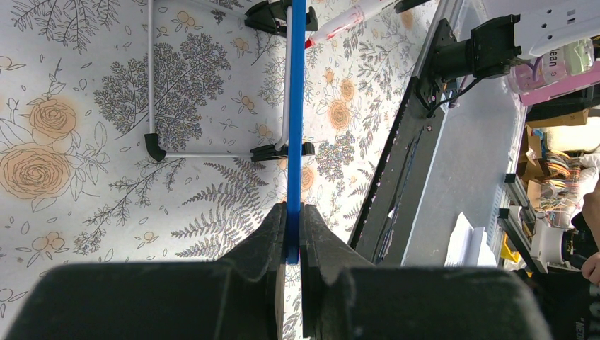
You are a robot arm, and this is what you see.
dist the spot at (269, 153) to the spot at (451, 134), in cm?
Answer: My estimate is 47.4 centimetres.
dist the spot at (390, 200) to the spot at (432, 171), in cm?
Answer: My estimate is 15.0 centimetres.
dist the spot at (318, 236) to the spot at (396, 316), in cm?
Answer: My estimate is 6.5 centimetres.
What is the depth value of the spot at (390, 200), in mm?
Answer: About 497 millimetres from the camera.
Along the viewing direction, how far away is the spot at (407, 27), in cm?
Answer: Looks like 53.5 centimetres.
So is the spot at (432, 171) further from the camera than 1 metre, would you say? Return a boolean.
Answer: False
